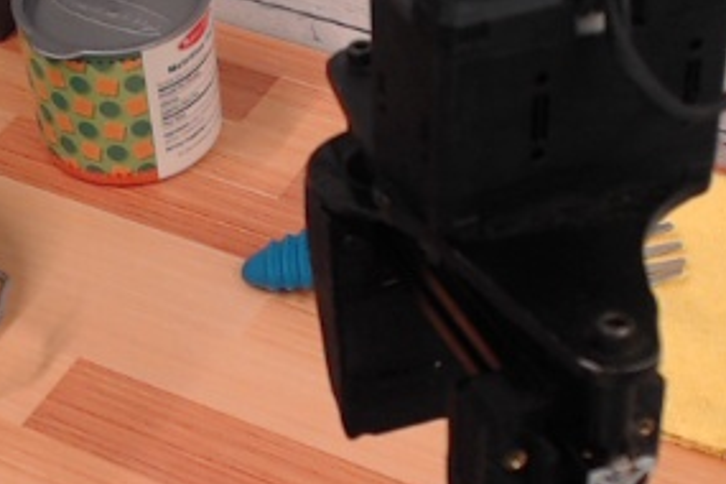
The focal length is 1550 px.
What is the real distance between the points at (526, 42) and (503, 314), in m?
0.045
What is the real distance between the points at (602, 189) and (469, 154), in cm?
2.4
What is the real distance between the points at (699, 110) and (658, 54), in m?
0.013
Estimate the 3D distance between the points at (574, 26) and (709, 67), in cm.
2.5
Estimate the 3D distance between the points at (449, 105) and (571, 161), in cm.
2.3
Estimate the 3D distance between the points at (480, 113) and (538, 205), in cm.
2.0
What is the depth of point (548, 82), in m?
0.219
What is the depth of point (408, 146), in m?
0.234
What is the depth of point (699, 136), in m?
0.233
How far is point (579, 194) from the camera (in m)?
0.232
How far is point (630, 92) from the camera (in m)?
0.224
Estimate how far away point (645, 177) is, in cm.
23.4
